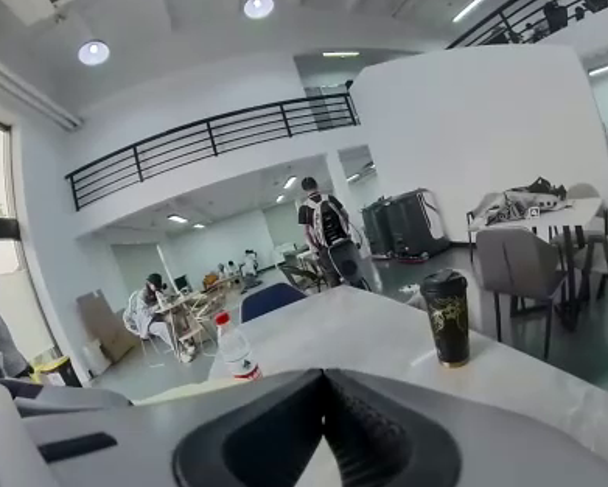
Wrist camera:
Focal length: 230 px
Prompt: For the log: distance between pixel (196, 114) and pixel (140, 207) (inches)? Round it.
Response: ~75 in

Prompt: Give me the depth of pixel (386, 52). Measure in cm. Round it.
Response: ~424 cm

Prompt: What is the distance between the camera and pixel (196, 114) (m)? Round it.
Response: ~3.82 m

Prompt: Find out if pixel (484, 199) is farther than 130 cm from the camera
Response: yep

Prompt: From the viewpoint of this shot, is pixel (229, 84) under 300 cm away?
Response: nope

